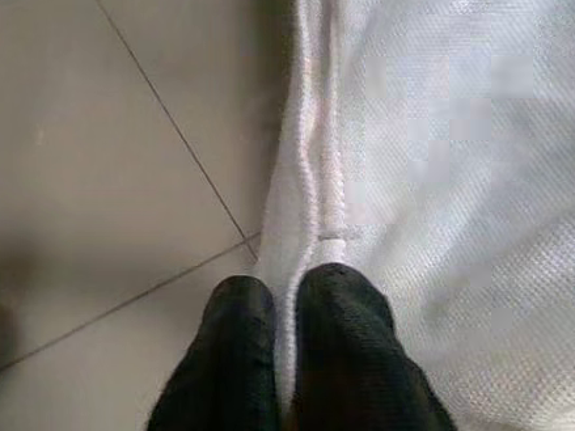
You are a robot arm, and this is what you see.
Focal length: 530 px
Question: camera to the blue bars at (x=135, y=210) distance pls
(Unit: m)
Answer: No blue bars in view, so I can't say.

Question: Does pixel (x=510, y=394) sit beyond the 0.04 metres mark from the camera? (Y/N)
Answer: Y.

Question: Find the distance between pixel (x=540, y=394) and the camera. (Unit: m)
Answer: 0.088 metres.

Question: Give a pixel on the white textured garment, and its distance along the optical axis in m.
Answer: (x=476, y=193), 0.117 metres

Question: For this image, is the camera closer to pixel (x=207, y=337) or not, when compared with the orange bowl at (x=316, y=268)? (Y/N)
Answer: This image doesn't seem to have an orange bowl in it.

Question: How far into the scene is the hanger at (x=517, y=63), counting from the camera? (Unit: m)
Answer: No hanger in view, so I can't say.

